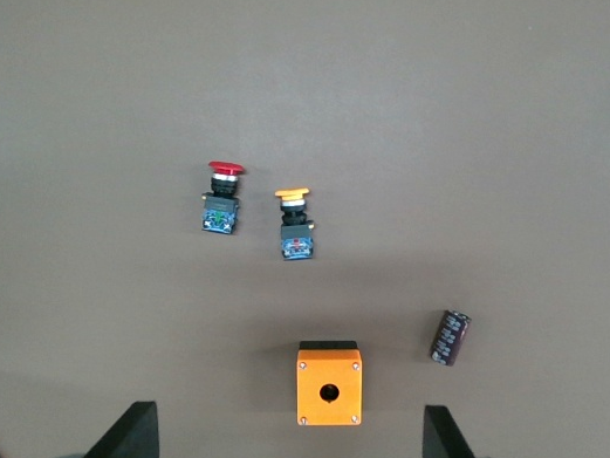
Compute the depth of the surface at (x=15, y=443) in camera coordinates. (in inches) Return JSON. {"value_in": 22.8}
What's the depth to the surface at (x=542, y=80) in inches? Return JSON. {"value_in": 20.1}
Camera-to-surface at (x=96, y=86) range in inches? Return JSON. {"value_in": 20.6}
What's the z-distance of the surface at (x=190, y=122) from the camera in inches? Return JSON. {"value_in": 20.7}
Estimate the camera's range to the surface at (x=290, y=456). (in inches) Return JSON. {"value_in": 22.5}
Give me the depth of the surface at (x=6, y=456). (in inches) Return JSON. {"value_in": 22.9}
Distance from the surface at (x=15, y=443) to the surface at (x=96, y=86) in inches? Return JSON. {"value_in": 18.1}
